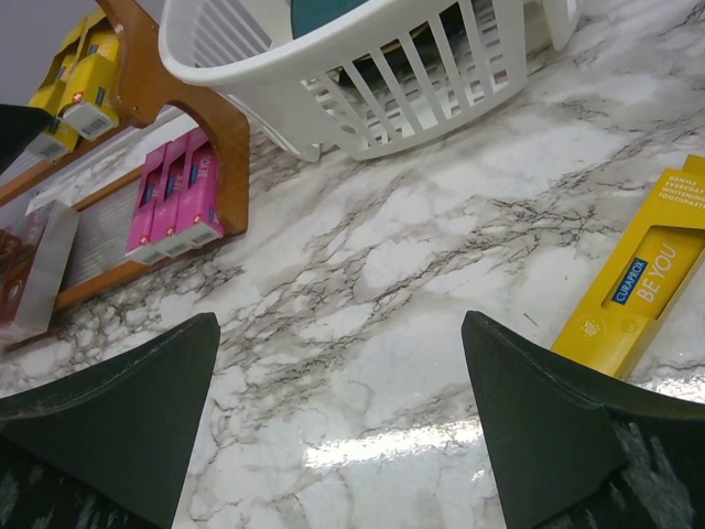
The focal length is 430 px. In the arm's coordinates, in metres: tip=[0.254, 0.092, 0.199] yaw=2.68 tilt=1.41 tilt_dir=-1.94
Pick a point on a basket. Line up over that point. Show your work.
Basket: pixel (306, 88)
Where the gripper would land: (476, 414)
Gap right in the image ~ -0.065 m
Gap up in the image ~ 0.227 m
Image right, in the arm's axes = (cos(yaw), sin(yaw)) = (cos(2.68), sin(2.68)) = (-0.895, 0.445)
Image up, in the arm's axes = (-sin(yaw), cos(yaw)) = (-0.445, -0.895)
Move = gap right * image right + gap up * image up = -0.065 * (-0.895, 0.445) + 0.227 * (-0.445, -0.895) = (-0.043, -0.232) m
Goal = tip + move = (0.254, 0.092) + (-0.043, -0.232) = (0.211, -0.140) m
Distance to move = sqrt((-0.043)**2 + (-0.232)**2) = 0.236 m
Lined up already (within 0.02 m)? 0.236 >= 0.02, so no
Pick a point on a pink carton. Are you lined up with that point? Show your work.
Pink carton: pixel (199, 226)
Where the gripper would land: (476, 414)
Gap right in the image ~ -0.238 m
Gap up in the image ~ 0.197 m
Image right, in the arm's axes = (cos(yaw), sin(yaw)) = (cos(2.68), sin(2.68)) = (-0.895, 0.445)
Image up, in the arm's axes = (-sin(yaw), cos(yaw)) = (-0.445, -0.895)
Move = gap right * image right + gap up * image up = -0.238 * (-0.895, 0.445) + 0.197 * (-0.445, -0.895) = (0.125, -0.282) m
Goal = tip + move = (0.254, 0.092) + (0.125, -0.282) = (0.379, -0.190) m
Distance to move = sqrt(0.125**2 + (-0.282)**2) = 0.308 m
Lined up (within 0.02 m)? 0.308 >= 0.02, so no
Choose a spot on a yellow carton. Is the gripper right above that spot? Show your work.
Yellow carton: pixel (608, 333)
Where the gripper would land: (476, 414)
Gap right in the image ~ 0.089 m
Gap up in the image ~ 0.030 m
Image right, in the arm's axes = (cos(yaw), sin(yaw)) = (cos(2.68), sin(2.68)) = (-0.895, 0.445)
Image up, in the arm's axes = (-sin(yaw), cos(yaw)) = (-0.445, -0.895)
Move = gap right * image right + gap up * image up = 0.089 * (-0.895, 0.445) + 0.030 * (-0.445, -0.895) = (-0.093, 0.013) m
Goal = tip + move = (0.254, 0.092) + (-0.093, 0.013) = (0.161, 0.105) m
Distance to move = sqrt((-0.093)**2 + 0.013**2) = 0.094 m
Lined up (within 0.02 m)? 0.094 >= 0.02, so no
